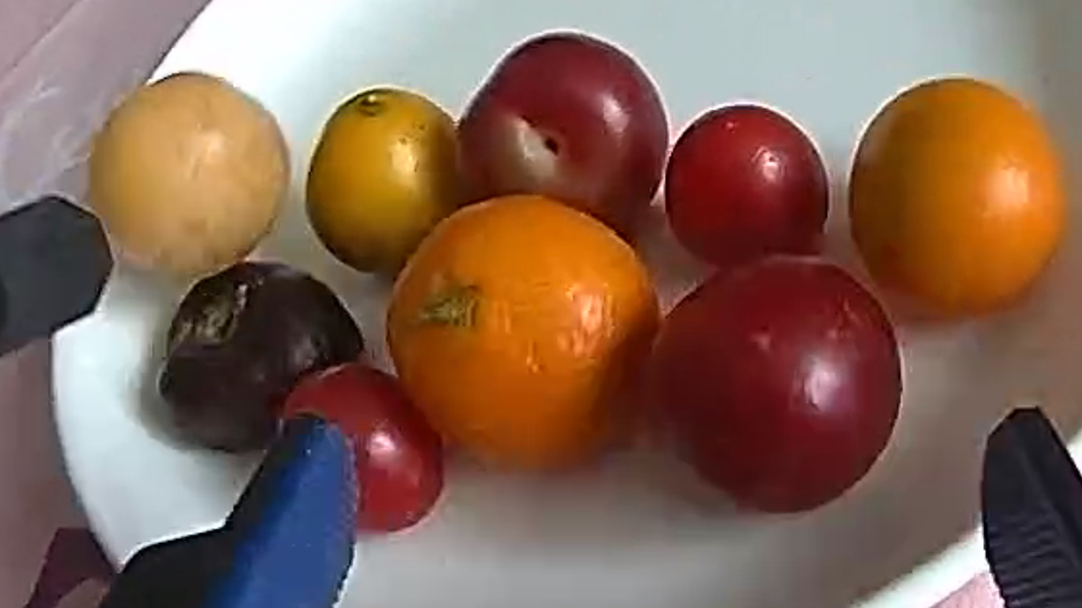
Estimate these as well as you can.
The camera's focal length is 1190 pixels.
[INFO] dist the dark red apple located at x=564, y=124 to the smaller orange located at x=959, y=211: 7.4 centimetres
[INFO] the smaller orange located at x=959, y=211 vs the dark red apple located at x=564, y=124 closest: The smaller orange
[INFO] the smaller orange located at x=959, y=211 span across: 3.5 centimetres
